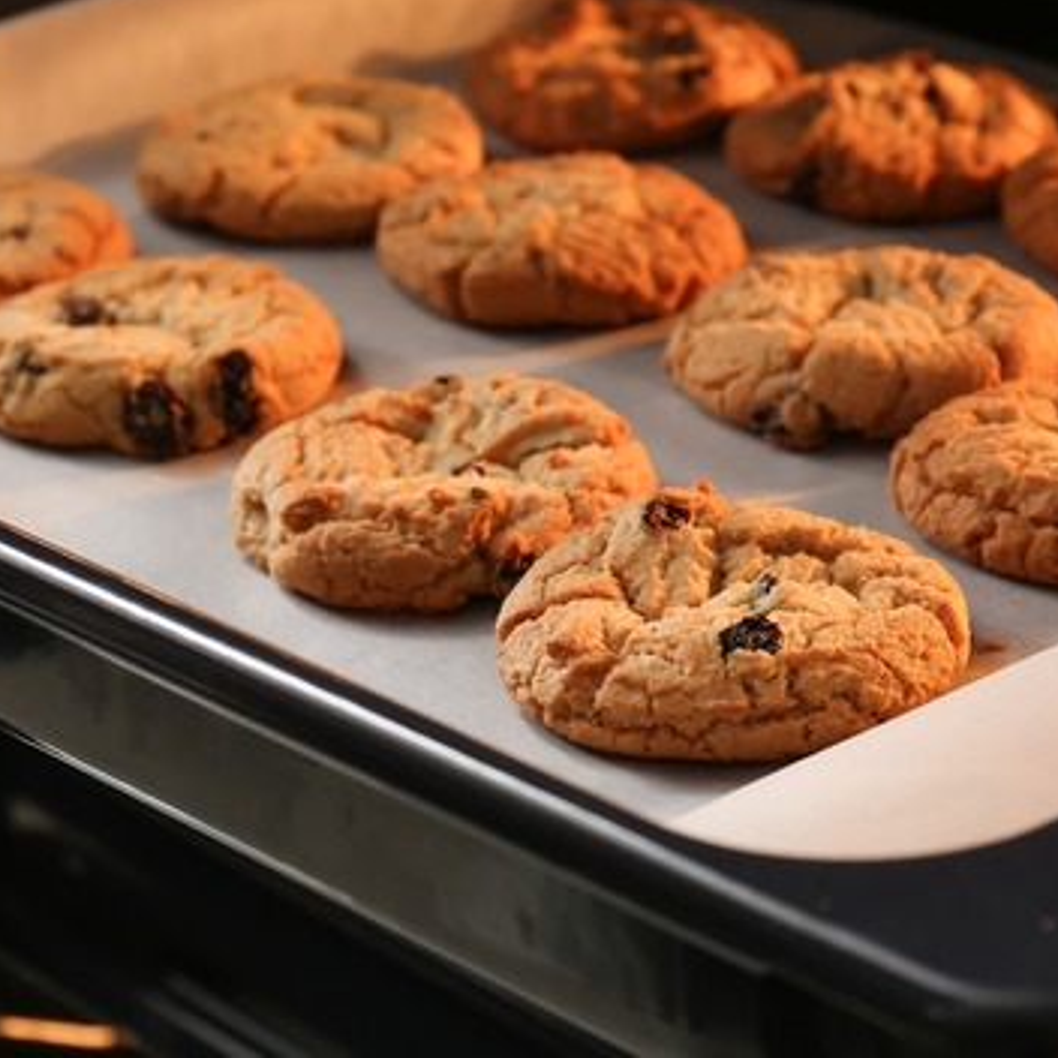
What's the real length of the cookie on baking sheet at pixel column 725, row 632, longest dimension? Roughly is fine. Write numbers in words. Three inches
